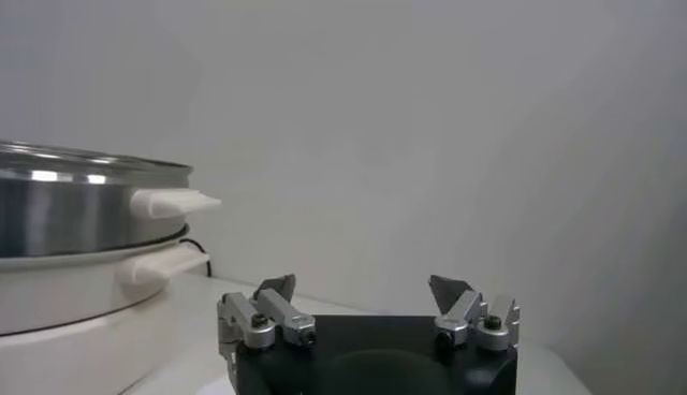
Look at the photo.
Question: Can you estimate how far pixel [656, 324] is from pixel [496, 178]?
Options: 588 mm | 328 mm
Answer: 328 mm

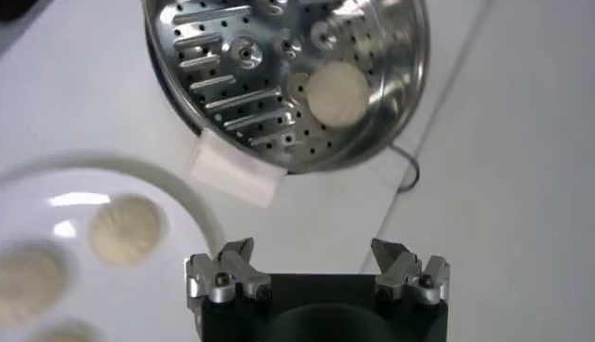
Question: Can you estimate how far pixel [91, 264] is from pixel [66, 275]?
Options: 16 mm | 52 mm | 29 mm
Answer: 29 mm

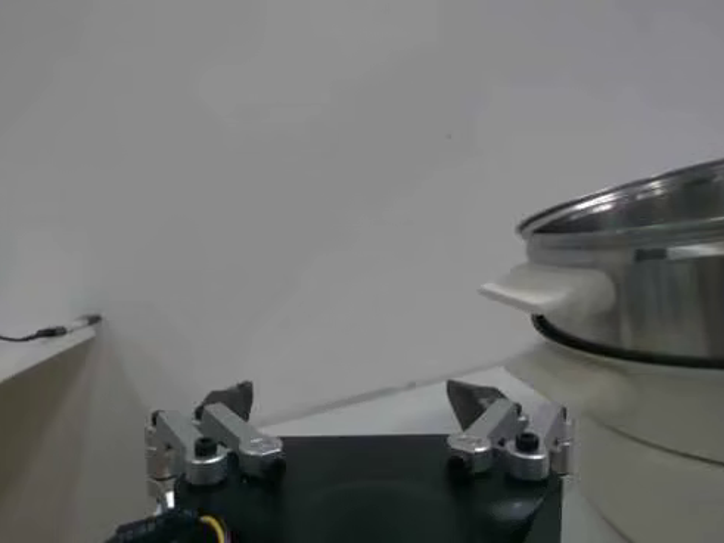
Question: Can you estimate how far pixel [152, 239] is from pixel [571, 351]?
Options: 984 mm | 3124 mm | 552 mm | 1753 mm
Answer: 552 mm

